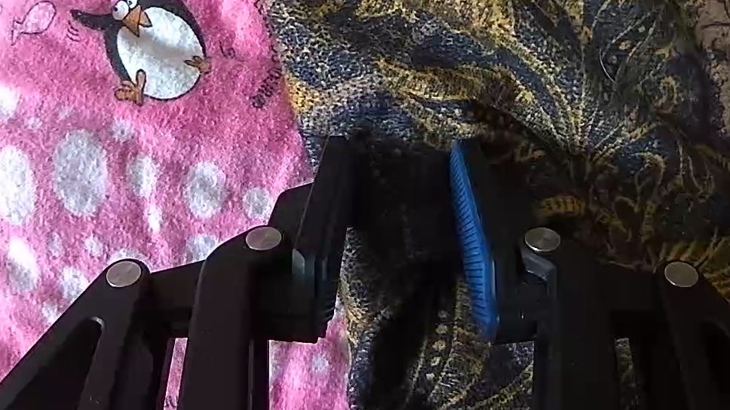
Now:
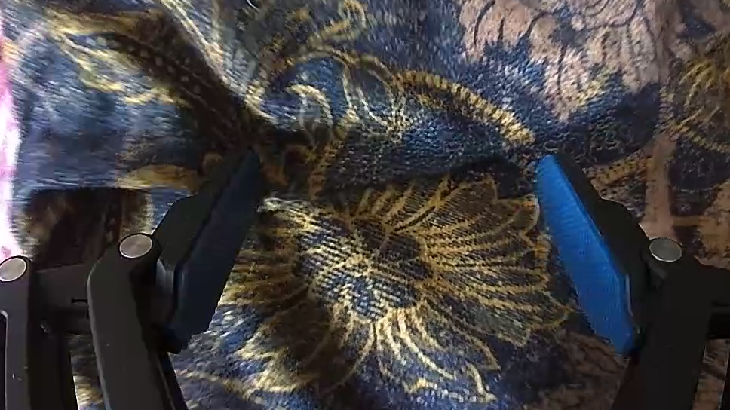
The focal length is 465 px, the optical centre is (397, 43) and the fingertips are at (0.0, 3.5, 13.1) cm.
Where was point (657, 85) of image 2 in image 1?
out of view
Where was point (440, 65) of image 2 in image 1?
[711, 138]
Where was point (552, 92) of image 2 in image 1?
out of view
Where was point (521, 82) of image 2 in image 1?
out of view
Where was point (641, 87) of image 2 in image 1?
out of view
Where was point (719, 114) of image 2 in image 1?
out of view
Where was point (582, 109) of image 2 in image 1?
out of view
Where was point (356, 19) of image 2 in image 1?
[671, 95]
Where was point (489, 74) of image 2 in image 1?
out of view
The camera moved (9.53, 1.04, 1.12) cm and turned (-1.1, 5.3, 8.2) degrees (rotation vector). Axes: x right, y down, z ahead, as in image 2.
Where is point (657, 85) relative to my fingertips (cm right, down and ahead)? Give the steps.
In image 1: out of view, so can't triangulate
Estimated depth ≈ 14.4 cm
Right of the camera ≈ 9.1 cm
Down from the camera ≈ 1.5 cm
From the fingertips = (right, down, depth) - fingertips = (9.1, 1.5, 14.4) - (0.0, 3.5, 13.1) = (9.1, -2.0, 1.3) cm
Between the fingers? no
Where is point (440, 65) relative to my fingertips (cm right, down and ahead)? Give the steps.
In image 1: (711, 138)
Lens distortion: too large to triangulate
Estimated depth ≈ 14.1 cm
Right of the camera = (x - centre x) · depth / focal length = (440 - 397) · 14.1 / 465 = 1.3 cm
Down from the camera = (y - centre y) · depth / focal length = (65 - 43) · 14.1 / 465 = 0.7 cm
From the fingertips = (right, down, depth) - fingertips = (1.3, 0.7, 14.1) - (0.0, 3.5, 13.1) = (1.3, -2.8, 1.0) cm
Between the fingers? no
